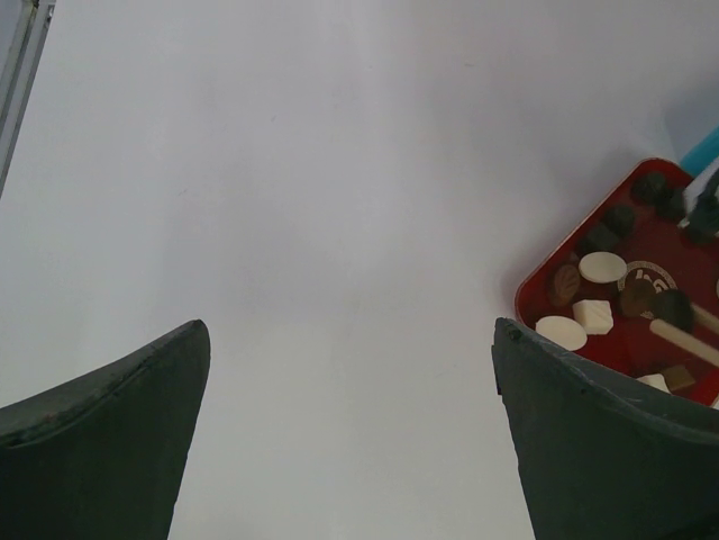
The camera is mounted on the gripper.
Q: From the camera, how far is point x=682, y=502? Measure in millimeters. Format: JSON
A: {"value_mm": 64}
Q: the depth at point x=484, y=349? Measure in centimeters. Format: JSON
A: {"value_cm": 39.5}
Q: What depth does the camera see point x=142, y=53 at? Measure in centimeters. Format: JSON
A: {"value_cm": 49.2}
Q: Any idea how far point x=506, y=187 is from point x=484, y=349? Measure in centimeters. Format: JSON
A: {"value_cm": 16.0}
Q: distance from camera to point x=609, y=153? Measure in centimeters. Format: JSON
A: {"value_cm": 48.2}
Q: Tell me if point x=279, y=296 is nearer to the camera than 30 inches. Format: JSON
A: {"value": true}
